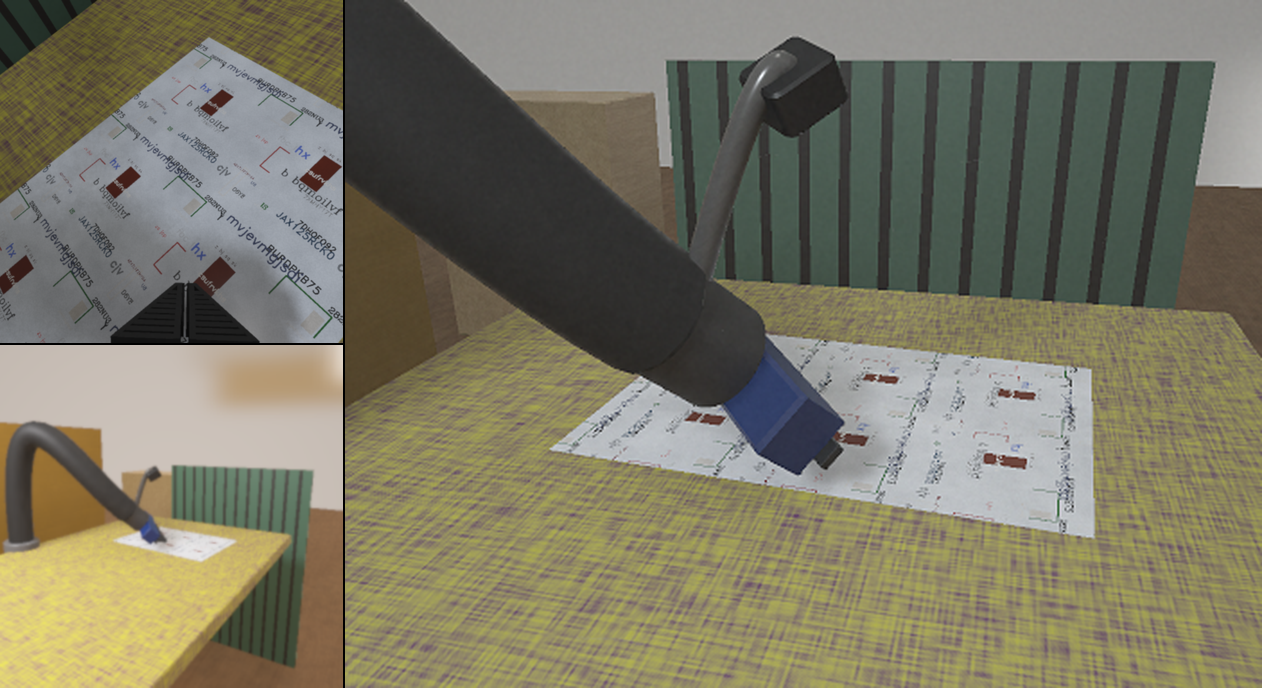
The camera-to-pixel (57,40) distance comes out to 339 millimeters.
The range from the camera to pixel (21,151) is 271 millimeters.
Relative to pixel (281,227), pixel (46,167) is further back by 67 millimeters.
